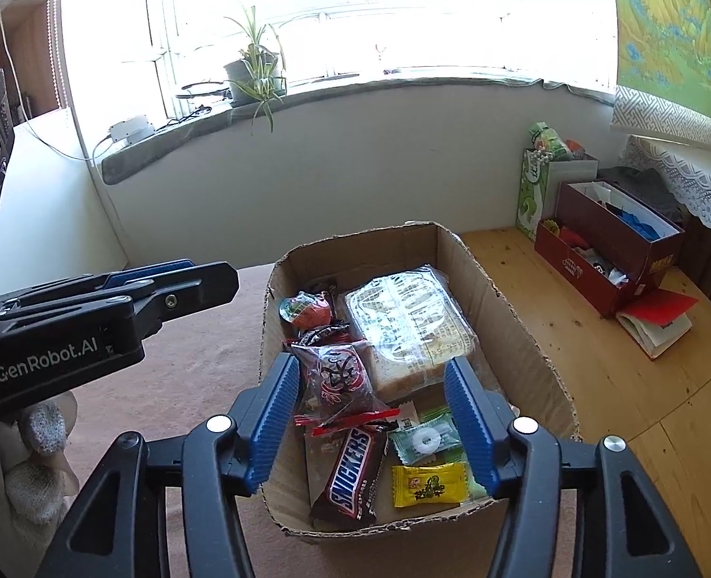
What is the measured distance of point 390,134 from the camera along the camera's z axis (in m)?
0.687

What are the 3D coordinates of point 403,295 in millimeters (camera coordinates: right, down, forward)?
(39, 5, 260)

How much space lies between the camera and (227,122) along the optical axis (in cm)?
62.2

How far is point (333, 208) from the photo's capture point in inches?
30.82

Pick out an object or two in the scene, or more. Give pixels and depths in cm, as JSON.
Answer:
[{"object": "brown chocolate bar", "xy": [350, 479], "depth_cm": 16.6}, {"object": "cardboard box", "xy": [524, 337], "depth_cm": 18.9}]

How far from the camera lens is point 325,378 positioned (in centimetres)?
19.4

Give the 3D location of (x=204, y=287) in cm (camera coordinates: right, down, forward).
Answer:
(-6.4, 0.0, 12.8)

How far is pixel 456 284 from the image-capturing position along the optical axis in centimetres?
29.8

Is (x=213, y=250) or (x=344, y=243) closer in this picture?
(x=344, y=243)

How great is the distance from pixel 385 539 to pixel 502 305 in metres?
0.179

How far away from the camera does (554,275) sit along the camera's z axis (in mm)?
675

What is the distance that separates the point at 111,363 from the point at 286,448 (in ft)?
0.470

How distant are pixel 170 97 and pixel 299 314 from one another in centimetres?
144.3

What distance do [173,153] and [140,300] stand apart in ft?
2.429

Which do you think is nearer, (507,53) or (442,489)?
(442,489)

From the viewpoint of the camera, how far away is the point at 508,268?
0.723 metres

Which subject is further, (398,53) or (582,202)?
(398,53)

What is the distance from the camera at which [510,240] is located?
2.667ft
